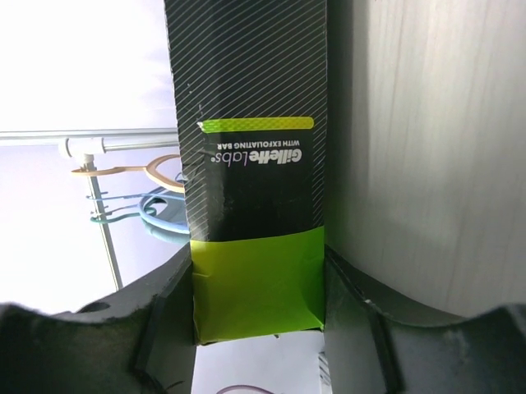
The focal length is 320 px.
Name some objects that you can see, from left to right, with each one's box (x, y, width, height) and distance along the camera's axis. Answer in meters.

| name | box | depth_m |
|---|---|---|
| plastic clothes hanger | [72, 154, 112, 40] | 0.499 |
| plastic clothes hanger | [90, 204, 67, 20] | 0.555 |

